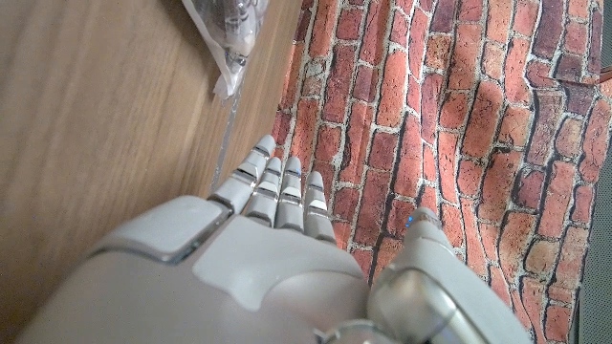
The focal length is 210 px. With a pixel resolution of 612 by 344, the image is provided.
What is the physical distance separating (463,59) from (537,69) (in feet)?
0.642

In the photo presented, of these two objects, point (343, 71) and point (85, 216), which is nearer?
point (85, 216)

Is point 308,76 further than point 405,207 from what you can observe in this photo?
Yes

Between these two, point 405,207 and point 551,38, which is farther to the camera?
point 551,38

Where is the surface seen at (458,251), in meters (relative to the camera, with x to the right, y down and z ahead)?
(0.352, 0.158, 0.503)

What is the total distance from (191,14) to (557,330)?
933 millimetres

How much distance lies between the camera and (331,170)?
0.532 metres

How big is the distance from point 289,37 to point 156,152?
47.4 centimetres

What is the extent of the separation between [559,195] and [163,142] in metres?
0.812

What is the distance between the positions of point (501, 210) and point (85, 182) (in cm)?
75.5

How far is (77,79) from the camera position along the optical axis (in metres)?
0.098

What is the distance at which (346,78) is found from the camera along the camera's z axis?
1.756ft

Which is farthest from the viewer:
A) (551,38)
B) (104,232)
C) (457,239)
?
(551,38)

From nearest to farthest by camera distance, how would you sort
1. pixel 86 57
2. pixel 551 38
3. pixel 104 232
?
pixel 86 57 → pixel 104 232 → pixel 551 38

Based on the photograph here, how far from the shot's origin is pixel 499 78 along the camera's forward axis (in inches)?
21.19

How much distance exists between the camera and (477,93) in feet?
1.762

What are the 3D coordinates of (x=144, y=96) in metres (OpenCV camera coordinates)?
(-0.106, -0.049, 0.137)

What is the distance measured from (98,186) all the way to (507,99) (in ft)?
2.465

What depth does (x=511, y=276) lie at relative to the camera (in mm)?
554

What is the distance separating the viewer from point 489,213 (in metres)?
0.558

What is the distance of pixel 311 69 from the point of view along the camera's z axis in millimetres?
552

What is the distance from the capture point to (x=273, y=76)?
1.445ft

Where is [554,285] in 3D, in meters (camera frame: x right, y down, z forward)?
(0.625, 0.250, 0.544)
